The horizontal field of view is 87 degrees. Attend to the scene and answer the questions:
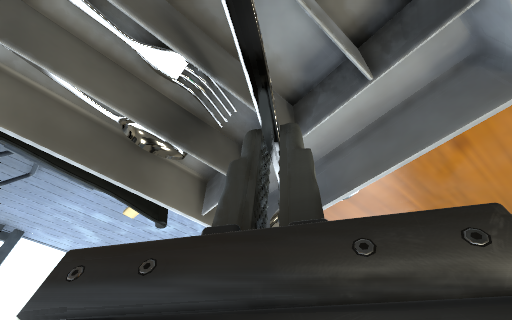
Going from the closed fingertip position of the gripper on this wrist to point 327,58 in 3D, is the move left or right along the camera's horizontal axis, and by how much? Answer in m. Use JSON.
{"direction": "right", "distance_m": 0.042}

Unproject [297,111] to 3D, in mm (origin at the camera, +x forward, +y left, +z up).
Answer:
(214, -33, 38)

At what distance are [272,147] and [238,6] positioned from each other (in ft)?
0.22

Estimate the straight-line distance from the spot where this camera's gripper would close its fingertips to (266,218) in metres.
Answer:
0.05

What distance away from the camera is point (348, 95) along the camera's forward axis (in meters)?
0.17

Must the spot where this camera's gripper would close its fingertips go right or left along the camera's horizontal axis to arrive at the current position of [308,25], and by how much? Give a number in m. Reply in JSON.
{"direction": "right", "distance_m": 0.025}

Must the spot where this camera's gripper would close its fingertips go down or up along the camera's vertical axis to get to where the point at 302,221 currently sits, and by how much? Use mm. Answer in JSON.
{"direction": "down", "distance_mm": 29}

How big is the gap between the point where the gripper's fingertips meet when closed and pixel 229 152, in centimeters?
9.3

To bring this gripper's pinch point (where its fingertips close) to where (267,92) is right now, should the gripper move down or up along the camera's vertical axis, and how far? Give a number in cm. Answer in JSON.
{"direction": "up", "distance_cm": 2.2}

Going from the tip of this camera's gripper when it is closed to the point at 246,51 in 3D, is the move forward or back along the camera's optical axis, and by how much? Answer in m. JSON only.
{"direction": "back", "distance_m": 0.032}

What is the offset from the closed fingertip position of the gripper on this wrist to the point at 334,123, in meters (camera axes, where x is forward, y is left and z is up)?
(0.084, -0.058, 0.022)

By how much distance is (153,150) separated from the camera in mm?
249

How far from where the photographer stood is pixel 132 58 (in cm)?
20.3

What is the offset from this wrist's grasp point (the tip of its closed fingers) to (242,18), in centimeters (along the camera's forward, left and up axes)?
(-4.1, 1.6, 4.8)

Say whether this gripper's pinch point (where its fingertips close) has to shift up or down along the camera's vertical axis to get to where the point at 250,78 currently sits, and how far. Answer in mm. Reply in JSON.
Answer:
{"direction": "up", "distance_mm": 28}

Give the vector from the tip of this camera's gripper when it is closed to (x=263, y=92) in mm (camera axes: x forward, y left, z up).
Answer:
(-22, 7, 22)

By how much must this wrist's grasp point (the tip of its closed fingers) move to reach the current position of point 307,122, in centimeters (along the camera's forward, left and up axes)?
(4.3, -2.6, 1.7)

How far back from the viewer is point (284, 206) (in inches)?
3.60
